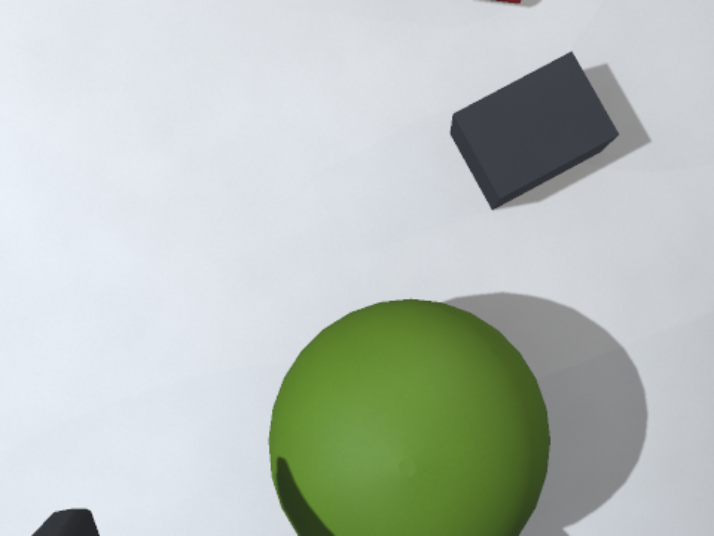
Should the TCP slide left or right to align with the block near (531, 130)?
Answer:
right
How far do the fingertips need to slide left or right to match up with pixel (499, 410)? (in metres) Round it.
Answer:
0.02 m to the right
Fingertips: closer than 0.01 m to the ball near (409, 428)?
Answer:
no
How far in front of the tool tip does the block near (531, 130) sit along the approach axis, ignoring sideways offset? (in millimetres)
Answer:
111 mm
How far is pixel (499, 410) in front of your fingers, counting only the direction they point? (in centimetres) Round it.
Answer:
4 cm
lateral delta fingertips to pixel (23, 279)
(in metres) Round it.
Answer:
0.13 m to the left
